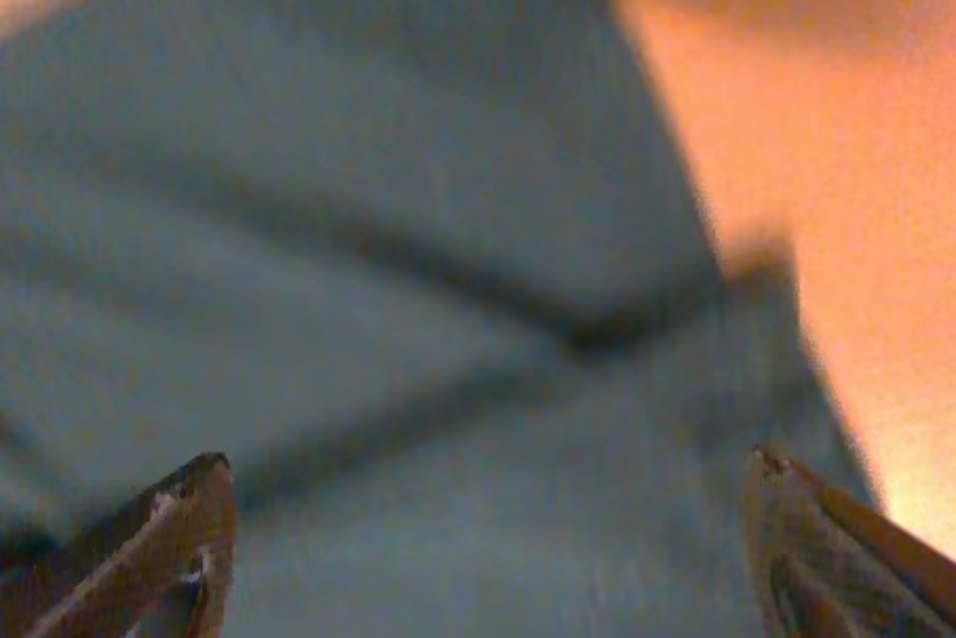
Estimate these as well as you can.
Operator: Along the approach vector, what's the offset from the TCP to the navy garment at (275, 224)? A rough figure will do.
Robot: About 14cm, forward only.
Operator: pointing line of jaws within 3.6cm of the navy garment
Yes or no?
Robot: no
